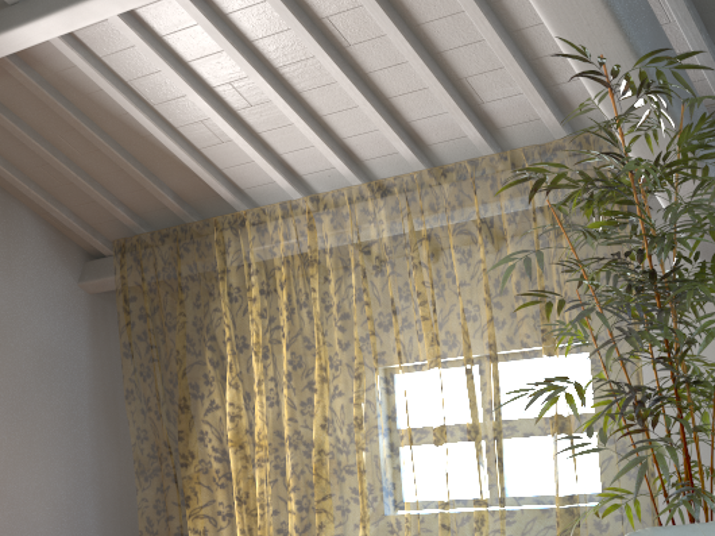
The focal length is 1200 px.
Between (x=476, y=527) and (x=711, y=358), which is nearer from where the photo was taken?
(x=711, y=358)

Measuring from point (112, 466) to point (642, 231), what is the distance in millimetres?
4865

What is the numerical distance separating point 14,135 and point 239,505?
1865 centimetres

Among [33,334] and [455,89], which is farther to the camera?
[33,334]

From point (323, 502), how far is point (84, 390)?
15.4m

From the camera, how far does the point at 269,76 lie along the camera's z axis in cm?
627

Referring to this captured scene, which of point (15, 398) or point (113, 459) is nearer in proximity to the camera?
point (15, 398)

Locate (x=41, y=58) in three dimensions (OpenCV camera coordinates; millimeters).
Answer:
(-1692, -1113, 6578)

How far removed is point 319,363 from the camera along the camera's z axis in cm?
2391

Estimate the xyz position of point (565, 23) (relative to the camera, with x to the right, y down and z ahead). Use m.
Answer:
(0.82, -0.96, 4.76)

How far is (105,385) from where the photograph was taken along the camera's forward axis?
8.25m

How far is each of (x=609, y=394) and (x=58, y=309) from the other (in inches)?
185

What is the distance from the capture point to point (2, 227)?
7751 millimetres

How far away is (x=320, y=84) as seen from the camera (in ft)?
20.6

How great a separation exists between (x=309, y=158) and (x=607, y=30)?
2.49 meters

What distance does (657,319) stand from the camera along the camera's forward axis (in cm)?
428

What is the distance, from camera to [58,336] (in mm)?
7980

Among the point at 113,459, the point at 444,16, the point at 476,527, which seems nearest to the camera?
the point at 444,16

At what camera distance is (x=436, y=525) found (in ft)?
48.3

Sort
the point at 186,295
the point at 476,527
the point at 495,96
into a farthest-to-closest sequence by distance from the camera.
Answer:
the point at 476,527 → the point at 186,295 → the point at 495,96

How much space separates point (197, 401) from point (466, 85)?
12.0 metres

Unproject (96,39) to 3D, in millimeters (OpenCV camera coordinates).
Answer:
(-1347, -1172, 6348)

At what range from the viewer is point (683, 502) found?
410cm
